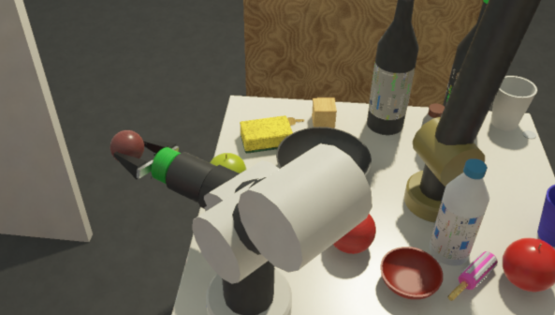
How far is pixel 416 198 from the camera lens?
1.00 meters

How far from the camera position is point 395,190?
1061mm

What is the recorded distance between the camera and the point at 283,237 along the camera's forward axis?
0.57 meters

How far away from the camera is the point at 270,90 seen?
162.6 centimetres

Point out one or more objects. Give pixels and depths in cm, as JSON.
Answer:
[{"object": "sponge", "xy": [264, 133], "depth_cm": 112.4}, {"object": "bottle", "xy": [394, 68], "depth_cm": 107.5}, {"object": "cube", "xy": [324, 112], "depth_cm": 116.8}]

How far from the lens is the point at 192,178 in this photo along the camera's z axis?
87.6cm

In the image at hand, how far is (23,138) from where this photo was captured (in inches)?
71.77

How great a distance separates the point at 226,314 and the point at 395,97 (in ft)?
1.78

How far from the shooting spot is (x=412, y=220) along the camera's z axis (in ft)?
3.30

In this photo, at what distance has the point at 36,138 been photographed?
1.82m

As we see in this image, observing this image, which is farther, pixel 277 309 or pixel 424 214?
pixel 424 214

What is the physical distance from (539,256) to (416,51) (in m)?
0.42

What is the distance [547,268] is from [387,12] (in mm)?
789

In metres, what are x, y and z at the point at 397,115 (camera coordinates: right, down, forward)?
(0.237, -0.083, 1.149)

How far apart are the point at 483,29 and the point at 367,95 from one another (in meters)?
0.80

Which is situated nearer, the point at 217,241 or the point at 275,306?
the point at 217,241

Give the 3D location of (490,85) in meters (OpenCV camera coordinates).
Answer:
(0.309, -0.104, 0.846)

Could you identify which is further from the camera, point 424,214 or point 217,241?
point 424,214
